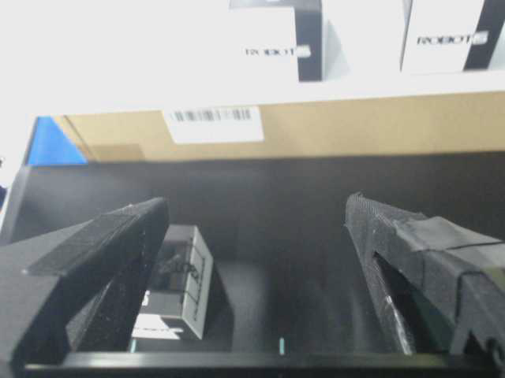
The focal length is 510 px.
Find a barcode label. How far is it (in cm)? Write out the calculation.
Position in the image: (211, 125)
Edges: (168, 127), (261, 123)
Apparent size = √((261 - 168)² + (127 - 123)²) = 93 px
Actual size ≈ 6.8 cm
Distance = focal length × actual size / apparent size = 510 × 6.8 / 93 = 37.3 cm
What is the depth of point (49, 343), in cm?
8.5
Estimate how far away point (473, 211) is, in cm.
36.0
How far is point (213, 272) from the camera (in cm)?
35.9
